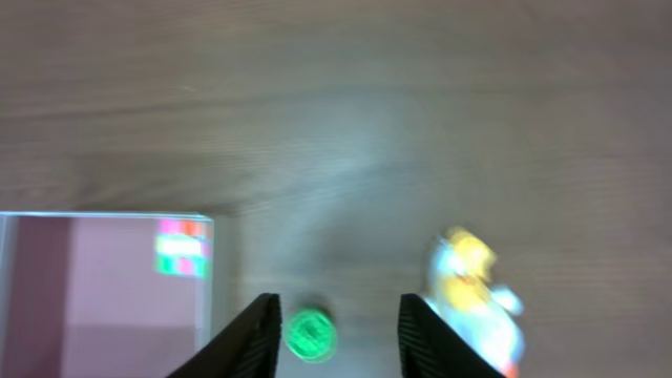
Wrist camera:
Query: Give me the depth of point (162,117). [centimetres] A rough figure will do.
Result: 41 centimetres
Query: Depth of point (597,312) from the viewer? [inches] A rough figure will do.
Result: 15 inches
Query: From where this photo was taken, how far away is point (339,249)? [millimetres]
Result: 395 millimetres
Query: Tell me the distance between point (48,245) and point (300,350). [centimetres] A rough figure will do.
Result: 29 centimetres
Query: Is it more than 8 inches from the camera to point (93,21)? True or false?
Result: true
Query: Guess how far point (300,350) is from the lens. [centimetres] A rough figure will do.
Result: 36 centimetres
